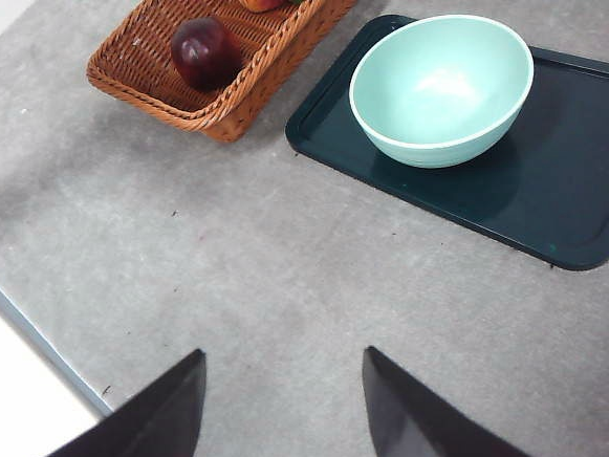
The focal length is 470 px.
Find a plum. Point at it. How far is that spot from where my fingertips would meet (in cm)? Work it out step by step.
Where the fingertips would meet: pixel (285, 363), depth ≈ 12.3 cm
Plum: pixel (207, 52), depth ≈ 44.1 cm
Forward = object depth - fingertip depth = 44.1 - 12.3 = 31.8 cm
Right of the fingertips ≈ -7.1 cm
Down from the fingertips ≈ -21.3 cm
Straight-line distance = sqrt(forward^2 + right^2 + down^2) = sqrt(31.8^2 + (-7.1)^2 + (-21.3)^2) = 38.9 cm
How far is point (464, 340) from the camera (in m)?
0.300
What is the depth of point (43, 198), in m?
0.492
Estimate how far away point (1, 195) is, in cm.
51.5
